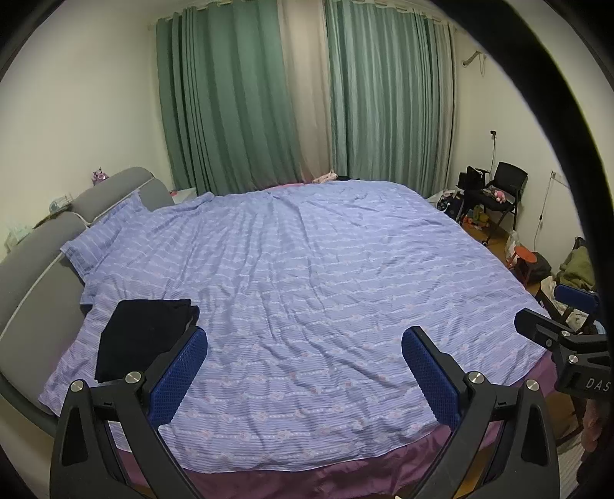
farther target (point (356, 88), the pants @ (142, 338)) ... point (356, 88)
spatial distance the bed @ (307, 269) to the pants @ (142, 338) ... 56.6 centimeters
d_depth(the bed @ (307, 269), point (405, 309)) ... 18.8 centimeters
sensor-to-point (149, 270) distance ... 78.0 centimeters
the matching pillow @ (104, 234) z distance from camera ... 85.5 centimeters
